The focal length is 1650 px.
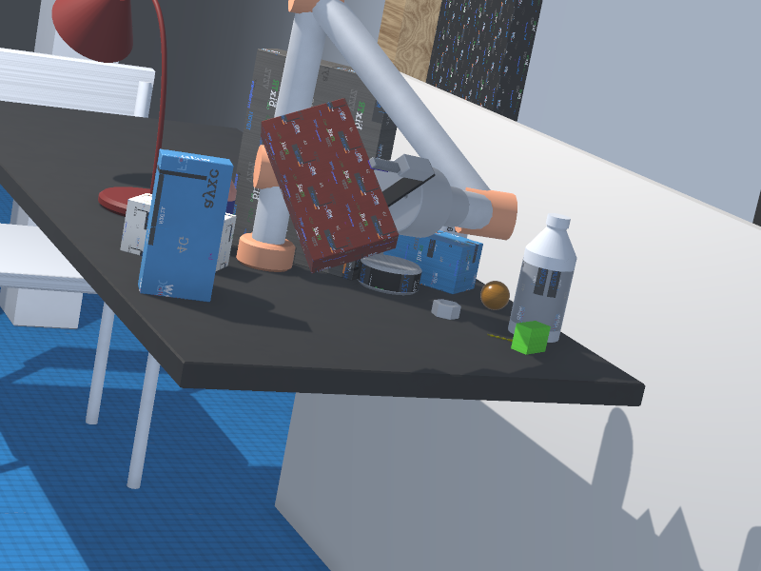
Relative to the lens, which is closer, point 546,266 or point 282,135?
point 282,135

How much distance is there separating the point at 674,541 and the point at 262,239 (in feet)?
2.38

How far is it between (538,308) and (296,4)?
49.5cm

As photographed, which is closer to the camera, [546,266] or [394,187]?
[394,187]

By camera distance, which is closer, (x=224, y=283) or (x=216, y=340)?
(x=216, y=340)

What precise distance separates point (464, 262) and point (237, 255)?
1.033 feet

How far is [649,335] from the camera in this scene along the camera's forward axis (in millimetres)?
2422

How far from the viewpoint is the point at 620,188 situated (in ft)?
8.24

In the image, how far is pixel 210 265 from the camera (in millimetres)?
1985

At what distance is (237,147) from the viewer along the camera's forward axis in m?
3.08

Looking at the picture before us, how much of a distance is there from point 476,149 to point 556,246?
845 millimetres

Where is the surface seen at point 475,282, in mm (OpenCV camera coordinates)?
(134, -5, 2330)

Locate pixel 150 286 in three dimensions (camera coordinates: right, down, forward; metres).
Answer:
(-0.276, 0.002, 1.977)

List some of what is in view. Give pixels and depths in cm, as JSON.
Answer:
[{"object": "box", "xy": [441, 260], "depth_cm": 227.8}]

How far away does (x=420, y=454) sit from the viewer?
3026 millimetres

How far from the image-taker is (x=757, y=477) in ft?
7.17

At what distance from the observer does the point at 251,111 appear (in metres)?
2.27

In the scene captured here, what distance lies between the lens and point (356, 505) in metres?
3.25
